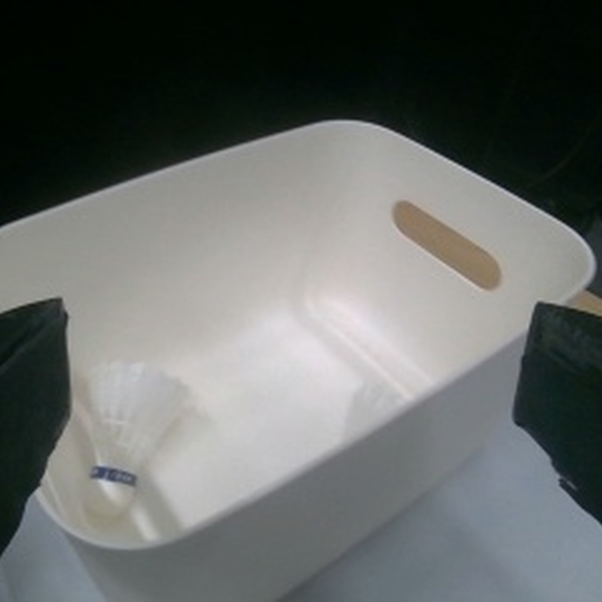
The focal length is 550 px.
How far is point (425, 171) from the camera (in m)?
0.32
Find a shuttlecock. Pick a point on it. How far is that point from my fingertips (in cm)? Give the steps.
Where the fingertips would meet: at (280, 332), depth ~ 11.2 cm
Shuttlecock: at (129, 427), depth ~ 35.1 cm
Ahead = object depth - fingertip depth = 35.1 - 11.2 = 23.9 cm
Right of the fingertips ~ -7.8 cm
Down from the fingertips ~ 7.5 cm
Total distance = sqrt(ahead**2 + right**2 + down**2) = sqrt(23.9**2 + (-7.8)**2 + 7.5**2) = 26.2 cm
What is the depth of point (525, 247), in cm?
27.9
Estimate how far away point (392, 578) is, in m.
0.28
